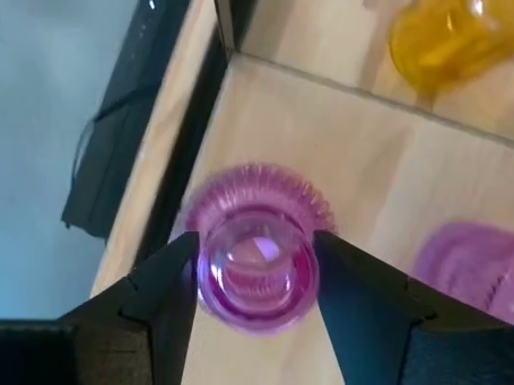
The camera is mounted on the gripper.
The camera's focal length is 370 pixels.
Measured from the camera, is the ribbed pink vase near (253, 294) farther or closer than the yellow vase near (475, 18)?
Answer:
closer
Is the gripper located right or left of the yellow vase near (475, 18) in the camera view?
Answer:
left
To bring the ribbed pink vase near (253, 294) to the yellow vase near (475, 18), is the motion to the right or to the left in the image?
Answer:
right
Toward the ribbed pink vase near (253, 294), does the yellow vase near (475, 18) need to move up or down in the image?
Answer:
down
